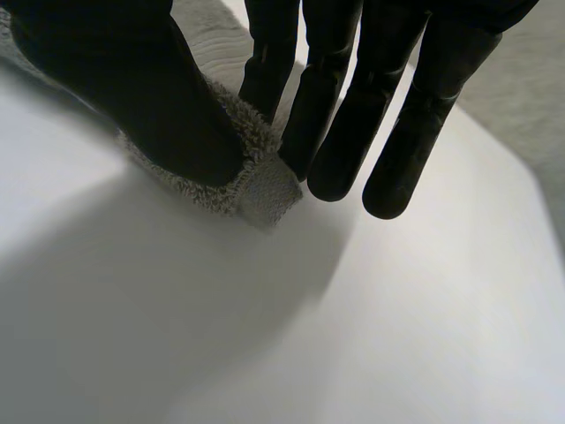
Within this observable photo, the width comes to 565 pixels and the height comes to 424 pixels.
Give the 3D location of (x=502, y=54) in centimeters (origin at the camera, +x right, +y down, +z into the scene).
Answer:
(32.9, -22.8, 50.7)

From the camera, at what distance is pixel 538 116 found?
1.723 feet

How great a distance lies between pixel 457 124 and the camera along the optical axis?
515mm

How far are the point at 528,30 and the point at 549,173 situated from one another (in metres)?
0.225

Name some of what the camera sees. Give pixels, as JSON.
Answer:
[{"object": "towel", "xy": [264, 190]}]

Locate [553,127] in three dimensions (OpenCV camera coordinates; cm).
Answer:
(41.8, -12.4, 52.4)

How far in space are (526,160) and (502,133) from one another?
2.35 inches

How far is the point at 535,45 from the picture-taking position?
487 millimetres

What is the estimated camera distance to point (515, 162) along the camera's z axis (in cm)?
54.6

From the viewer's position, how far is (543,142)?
1.768 ft

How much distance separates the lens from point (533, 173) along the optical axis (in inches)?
22.18

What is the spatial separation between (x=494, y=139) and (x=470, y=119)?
0.183ft

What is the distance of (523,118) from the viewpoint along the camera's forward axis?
53.5cm

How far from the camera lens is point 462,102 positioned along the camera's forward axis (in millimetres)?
561
